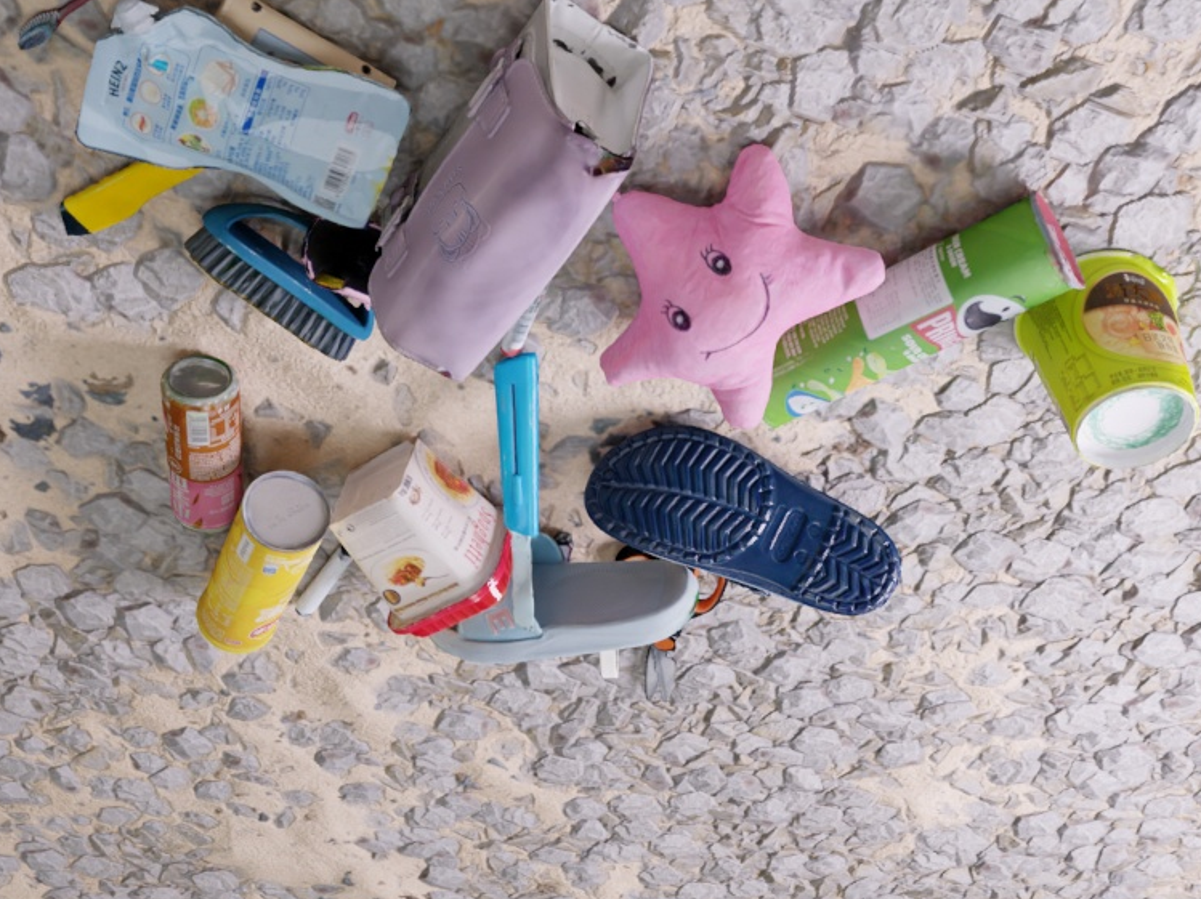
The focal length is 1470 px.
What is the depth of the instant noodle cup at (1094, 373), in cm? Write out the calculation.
Edges: (1105, 249), (1105, 467)
Physical size parallel to the image plane ~ 14.9 cm
Size in pixels = 467 - 249 = 218 px
Distance = focal length * physical size / size in pixels = 1470 * 14.9 / 218 = 100.5 cm
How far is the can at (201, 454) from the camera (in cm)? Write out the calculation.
Edges: (198, 353), (210, 532)
Physical size parallel to the image plane ~ 13.9 cm
Size in pixels = sqrt((210 - 198)**2 + (532 - 353)**2) = 179 px
Distance = focal length * physical size / size in pixels = 1470 * 13.9 / 179 = 114.2 cm
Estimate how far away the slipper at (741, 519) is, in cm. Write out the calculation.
Edges: (591, 471), (900, 575)
Physical size parallel to the image plane ~ 25.7 cm
Size in pixels = sqrt((900 - 591)**2 + (575 - 471)**2) = 326 px
Distance = focal length * physical size / size in pixels = 1470 * 25.7 / 326 = 115.9 cm
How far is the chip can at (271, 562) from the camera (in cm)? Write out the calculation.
Edges: (301, 473), (223, 650)
Physical size parallel to the image plane ~ 15.7 cm
Size in pixels = sqrt((301 - 223)**2 + (650 - 473)**2) = 193 px
Distance = focal length * physical size / size in pixels = 1470 * 15.7 / 193 = 119.6 cm
